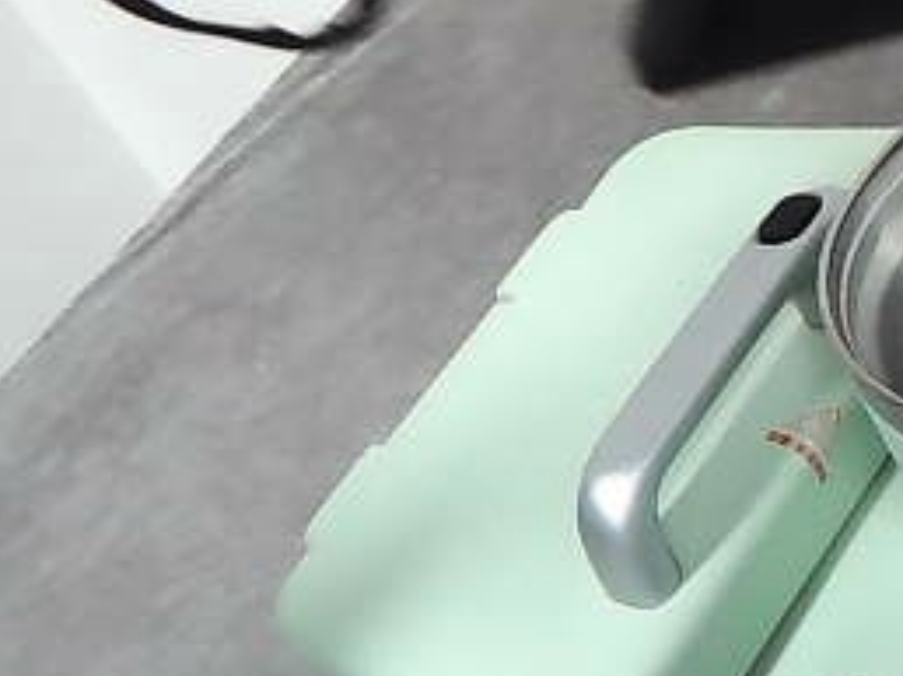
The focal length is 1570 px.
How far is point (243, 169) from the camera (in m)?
1.002
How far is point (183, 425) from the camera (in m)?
0.821
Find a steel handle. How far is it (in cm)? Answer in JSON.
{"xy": [617, 509], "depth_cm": 42.6}
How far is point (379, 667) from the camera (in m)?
0.486
